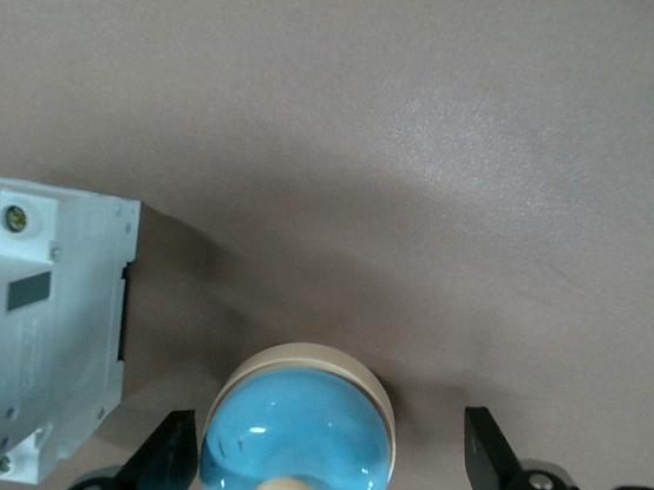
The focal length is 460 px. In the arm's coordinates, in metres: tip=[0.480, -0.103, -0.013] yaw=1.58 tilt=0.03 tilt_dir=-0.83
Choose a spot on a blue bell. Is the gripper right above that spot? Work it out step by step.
Blue bell: pixel (296, 439)
Spot straight below the gripper: (330, 417)
Offset right in the picture ≈ -0.006 m
Offset up in the picture ≈ 0.012 m (measured in the arm's xy plane; from this camera angle, the point appears below the landing spot)
Picture right, in the arm's axes = (cos(yaw), sin(yaw)) = (cos(1.58), sin(1.58)) = (-0.009, 1.000)
Picture up, in the arm's axes = (-sin(yaw), cos(yaw)) = (-1.000, -0.009)
Move = offset right * picture right + offset up * picture up = -0.006 * (-0.009, 1.000) + 0.012 * (-1.000, -0.009) = (-0.012, -0.006) m
New position = tip + move = (0.480, -0.103) + (-0.012, -0.006) = (0.468, -0.109) m
Length of the move = sqrt((-0.012)^2 + (-0.006)^2) = 0.013 m
Lined up (within 0.02 m)? 0.013 < 0.02, so yes
